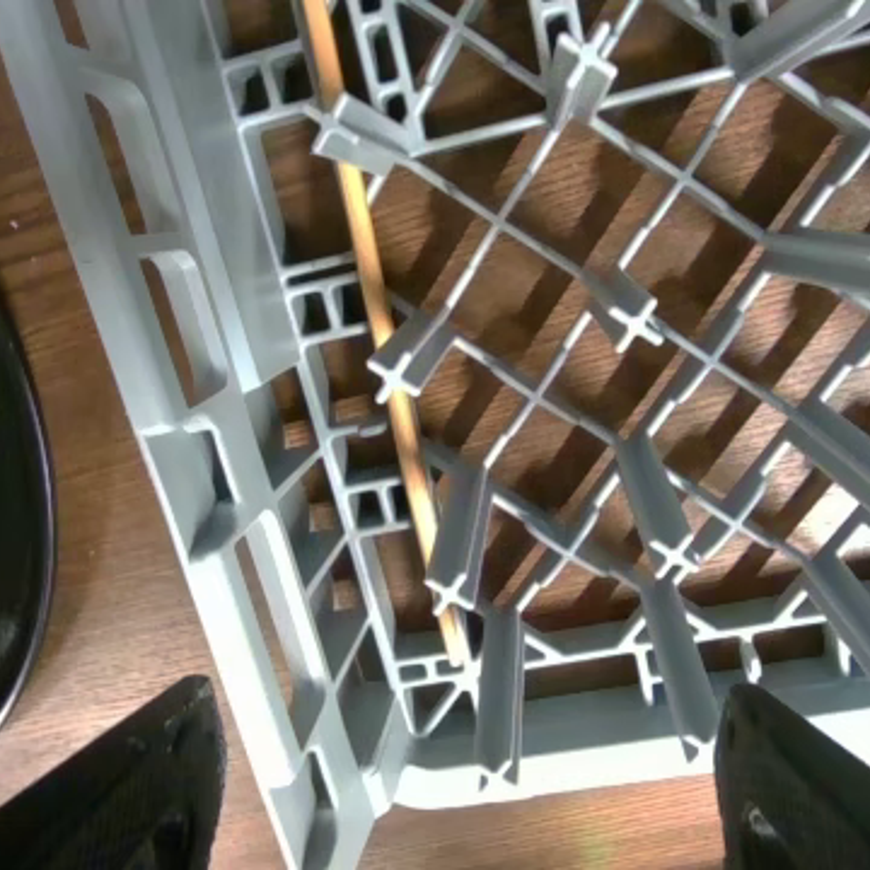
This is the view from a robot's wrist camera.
(1) Describe the move, relative to the hand, that would put the fingertips at the square grey dishwasher rack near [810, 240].
Solution: right by 8.7 cm; up by 3.4 cm; forward by 12.6 cm
